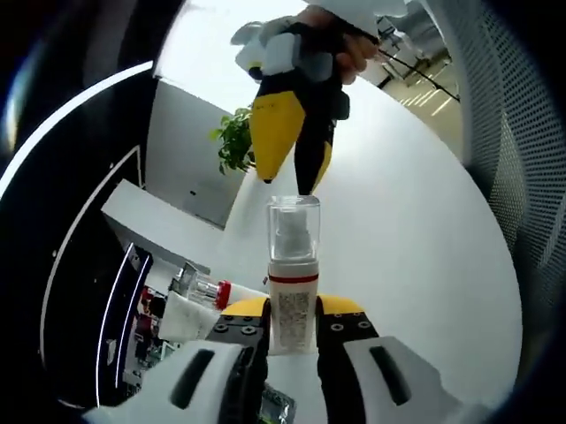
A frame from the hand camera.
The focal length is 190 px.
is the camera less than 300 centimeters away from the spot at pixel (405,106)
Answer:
yes
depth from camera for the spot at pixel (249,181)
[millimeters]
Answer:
approx. 1203 millimeters
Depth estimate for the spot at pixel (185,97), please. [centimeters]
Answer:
approx. 201.1 centimeters
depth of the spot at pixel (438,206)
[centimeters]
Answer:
approx. 14.7 centimeters
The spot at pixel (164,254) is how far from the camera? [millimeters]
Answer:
approx. 2527 millimeters
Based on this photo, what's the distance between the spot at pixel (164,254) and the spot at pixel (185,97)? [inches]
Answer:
approx. 96.7 inches
